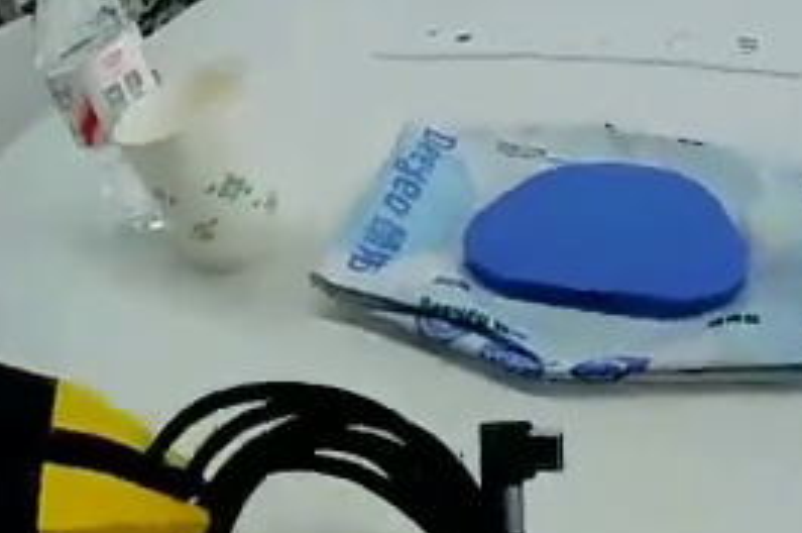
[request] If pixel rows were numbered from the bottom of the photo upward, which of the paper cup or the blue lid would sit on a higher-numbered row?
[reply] the paper cup
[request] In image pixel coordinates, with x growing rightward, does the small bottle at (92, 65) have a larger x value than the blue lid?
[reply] no
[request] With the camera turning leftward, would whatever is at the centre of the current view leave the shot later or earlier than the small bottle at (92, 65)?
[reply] earlier
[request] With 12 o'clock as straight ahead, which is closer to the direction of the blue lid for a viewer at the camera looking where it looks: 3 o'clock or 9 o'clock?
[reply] 3 o'clock
